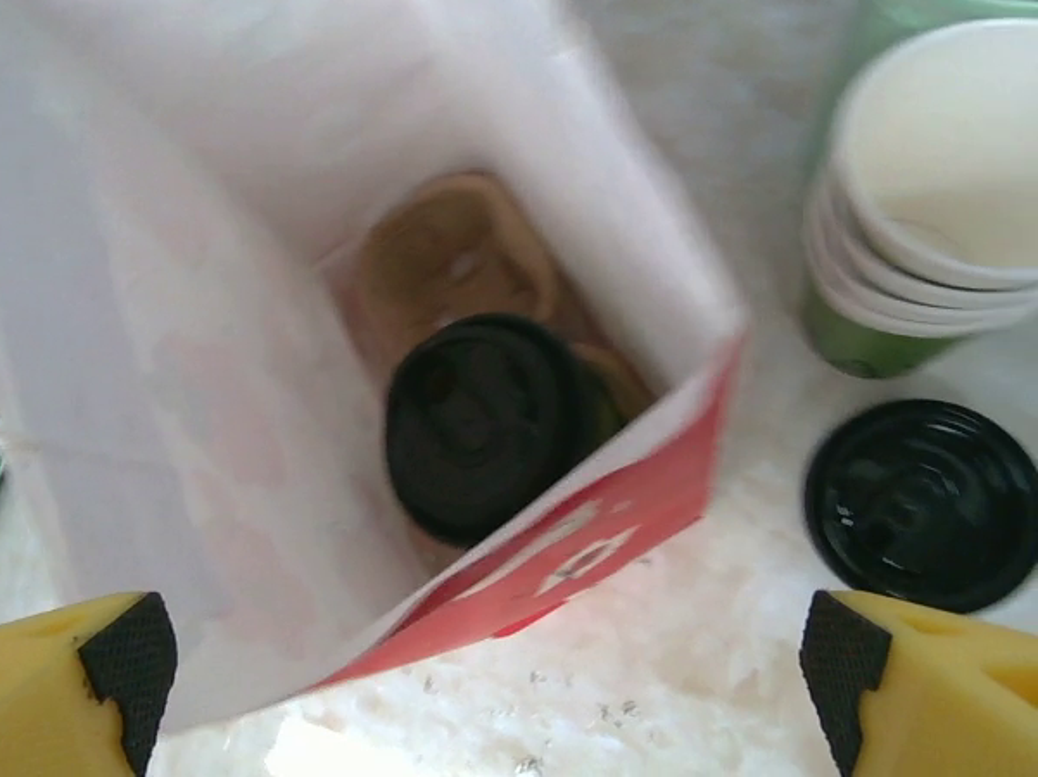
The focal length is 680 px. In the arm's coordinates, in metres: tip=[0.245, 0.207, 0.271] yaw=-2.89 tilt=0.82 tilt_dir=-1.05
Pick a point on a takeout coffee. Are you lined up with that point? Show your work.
Takeout coffee: pixel (486, 425)
Where the gripper would land if lowered straight down: (636, 608)
Error right in the image: about -0.036 m
Error up in the image: about 0.062 m
Image right, in the arm's axes = (cos(yaw), sin(yaw)) = (cos(-2.89), sin(-2.89)) = (-0.969, -0.249)
Image up, in the arm's axes = (-sin(yaw), cos(yaw)) = (0.249, -0.969)
Move = error right * image right + error up * image up = -0.036 * (-0.969, -0.249) + 0.062 * (0.249, -0.969) = (0.050, -0.051) m
New position = tip + move = (0.245, 0.207) + (0.050, -0.051) = (0.295, 0.156) m
Distance to move = sqrt(0.050^2 + (-0.051)^2) = 0.071 m
Lined up (within 0.02 m)? 0.071 >= 0.02, so no
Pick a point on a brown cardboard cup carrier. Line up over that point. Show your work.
Brown cardboard cup carrier: pixel (451, 256)
Where the gripper would land if lowered straight down: (636, 608)
Error right in the image: about -0.082 m
Error up in the image: about 0.183 m
Image right, in the arm's axes = (cos(yaw), sin(yaw)) = (cos(-2.89), sin(-2.89)) = (-0.969, -0.249)
Image up, in the arm's axes = (-sin(yaw), cos(yaw)) = (0.249, -0.969)
Move = error right * image right + error up * image up = -0.082 * (-0.969, -0.249) + 0.183 * (0.249, -0.969) = (0.125, -0.157) m
New position = tip + move = (0.245, 0.207) + (0.125, -0.157) = (0.370, 0.050) m
Distance to move = sqrt(0.125^2 + (-0.157)^2) = 0.201 m
Already lined up (within 0.02 m)? 0.201 >= 0.02, so no
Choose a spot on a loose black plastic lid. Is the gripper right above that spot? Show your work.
Loose black plastic lid: pixel (917, 499)
Where the gripper would land if lowered straight down: (636, 608)
Error right in the image: about 0.127 m
Error up in the image: about 0.044 m
Image right, in the arm's axes = (cos(yaw), sin(yaw)) = (cos(-2.89), sin(-2.89)) = (-0.969, -0.249)
Image up, in the arm's axes = (-sin(yaw), cos(yaw)) = (0.249, -0.969)
Move = error right * image right + error up * image up = 0.127 * (-0.969, -0.249) + 0.044 * (0.249, -0.969) = (-0.112, -0.074) m
New position = tip + move = (0.245, 0.207) + (-0.112, -0.074) = (0.133, 0.133) m
Distance to move = sqrt((-0.112)^2 + (-0.074)^2) = 0.134 m
Lined up (within 0.02 m)? 0.134 >= 0.02, so no
